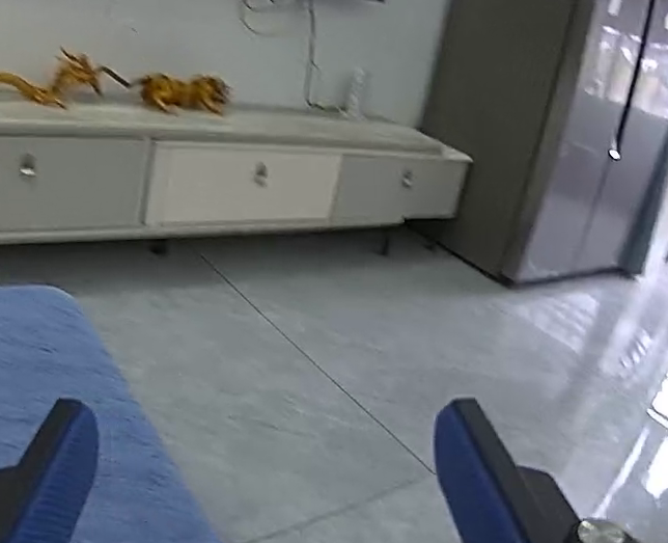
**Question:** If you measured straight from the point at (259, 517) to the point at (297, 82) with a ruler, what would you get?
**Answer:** Approximately 4.7ft

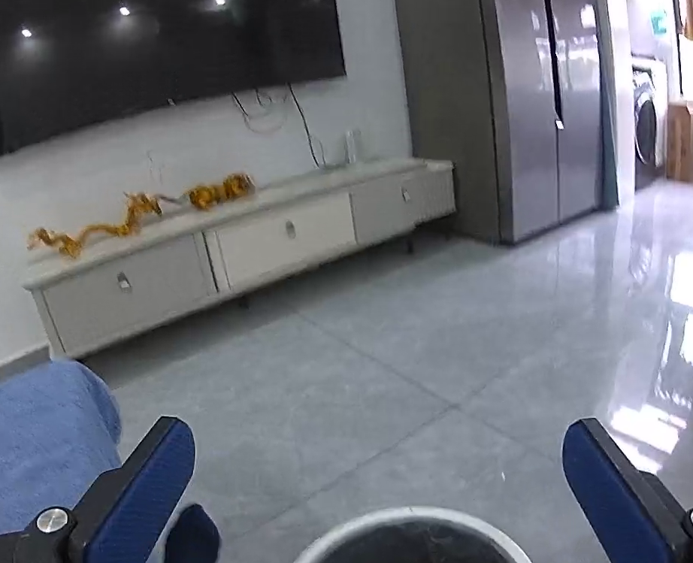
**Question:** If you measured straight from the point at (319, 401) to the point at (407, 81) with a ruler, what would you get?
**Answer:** Approximately 5.6ft

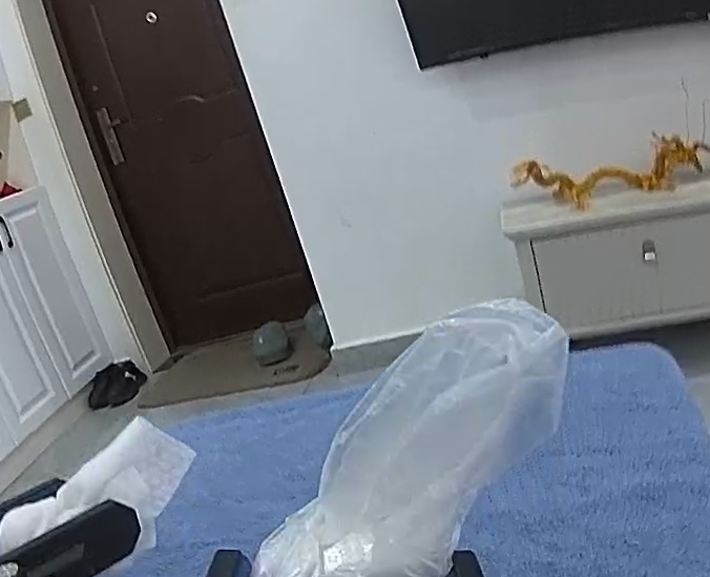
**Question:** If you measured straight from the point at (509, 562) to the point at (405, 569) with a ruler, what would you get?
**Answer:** Approximately 1.0ft

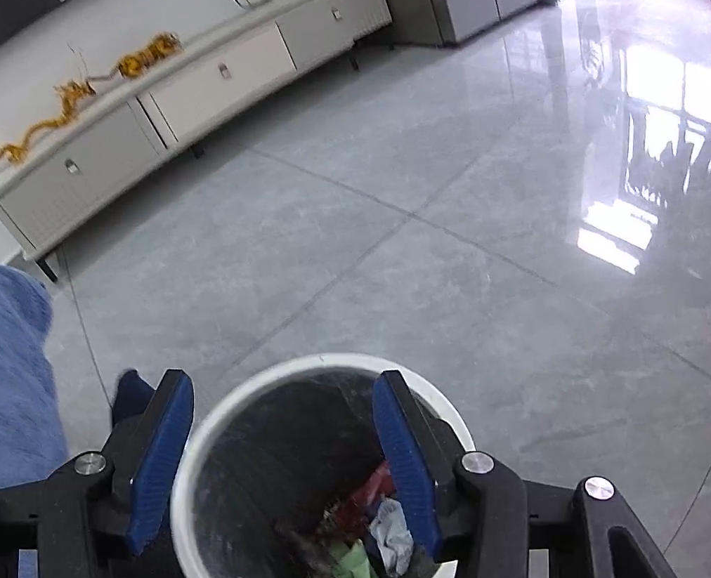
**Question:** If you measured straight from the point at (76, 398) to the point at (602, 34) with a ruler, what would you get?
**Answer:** Approximately 8.0ft

